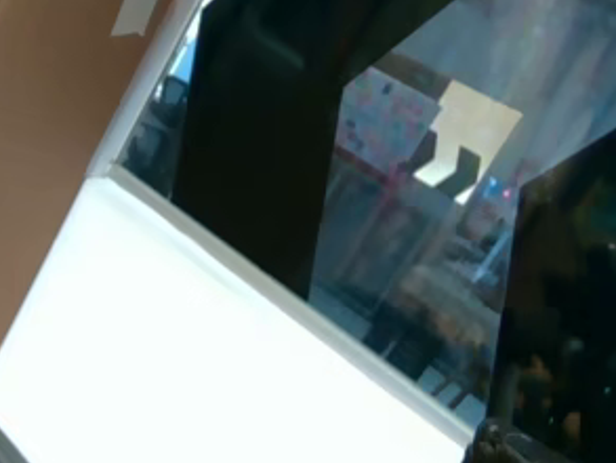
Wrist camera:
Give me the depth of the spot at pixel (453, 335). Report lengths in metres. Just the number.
0.678
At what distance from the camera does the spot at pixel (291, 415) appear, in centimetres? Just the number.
69.2
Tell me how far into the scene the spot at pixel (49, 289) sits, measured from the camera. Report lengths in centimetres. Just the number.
79.9
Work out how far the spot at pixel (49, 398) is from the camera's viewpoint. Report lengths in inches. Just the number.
31.4
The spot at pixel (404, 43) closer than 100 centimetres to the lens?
yes
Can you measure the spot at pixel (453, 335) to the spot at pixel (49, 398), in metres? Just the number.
0.476
